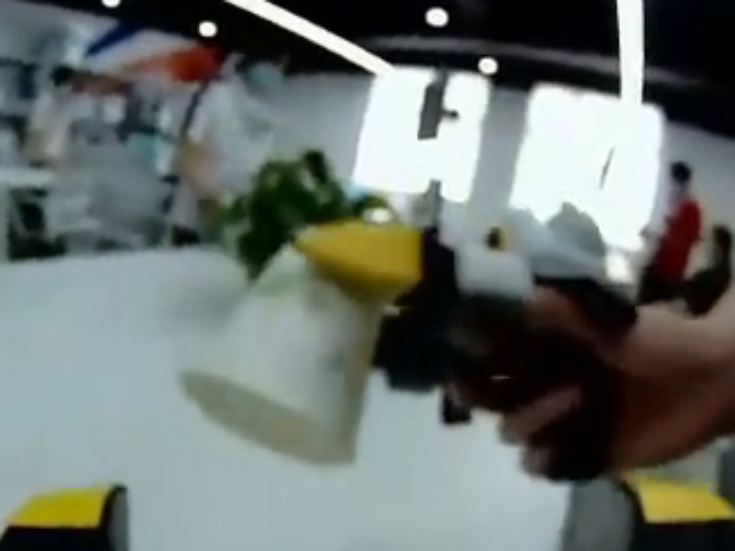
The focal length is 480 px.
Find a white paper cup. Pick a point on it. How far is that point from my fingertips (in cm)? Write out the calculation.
Where the fingertips would meet: at (351, 470), depth ≈ 12.4 cm
White paper cup: at (280, 377), depth ≈ 16.9 cm
Forward = object depth − fingertip depth = 16.9 − 12.4 = 4.5 cm
Right of the fingertips ≈ -2.6 cm
Down from the fingertips ≈ -1.7 cm
Distance = √(forward² + right² + down²) = √(4.5² + (-2.6)² + (-1.7)²) = 5.5 cm
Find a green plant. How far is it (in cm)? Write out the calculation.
Location: (291, 196)
Opposite edges: (220, 240), (338, 181)
Size in the image = √((338 − 220)² + (240 − 181)²) = 132 px
True size ≈ 25.8 cm
Depth = focal length × true size ÷ size in the image = 480 × 25.8 ÷ 132 = 93.8 cm
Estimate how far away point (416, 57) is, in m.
5.371
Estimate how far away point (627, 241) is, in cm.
450.7
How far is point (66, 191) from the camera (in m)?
2.320
